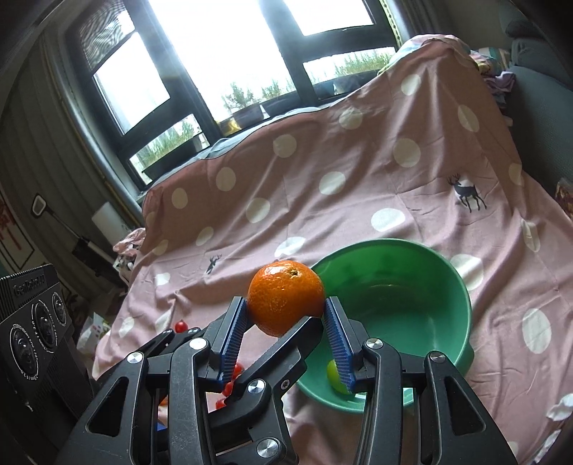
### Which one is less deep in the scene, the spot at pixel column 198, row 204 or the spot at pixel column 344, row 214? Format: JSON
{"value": "spot at pixel column 344, row 214"}

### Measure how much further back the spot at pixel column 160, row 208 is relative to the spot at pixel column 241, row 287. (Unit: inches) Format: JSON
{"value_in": 11.4}

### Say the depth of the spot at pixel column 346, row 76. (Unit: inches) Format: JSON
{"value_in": 38.3}

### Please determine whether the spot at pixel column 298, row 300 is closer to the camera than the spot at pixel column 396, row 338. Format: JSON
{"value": true}

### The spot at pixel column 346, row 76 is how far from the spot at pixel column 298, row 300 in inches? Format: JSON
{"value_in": 54.1}

